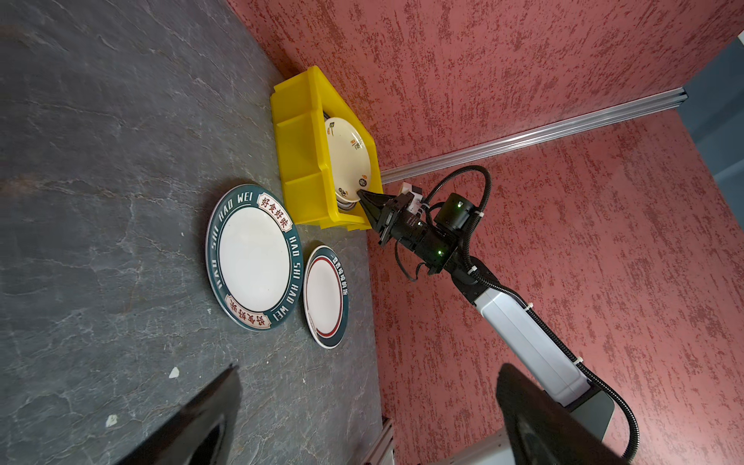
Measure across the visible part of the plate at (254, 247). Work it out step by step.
True size ≈ 17.6 cm
Opposite edges: (246, 184), (261, 330)
Size in the image = √((261 − 246)² + (330 − 184)²) = 147 px
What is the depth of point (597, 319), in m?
0.68
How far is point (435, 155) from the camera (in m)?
0.91
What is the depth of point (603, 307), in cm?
67.9
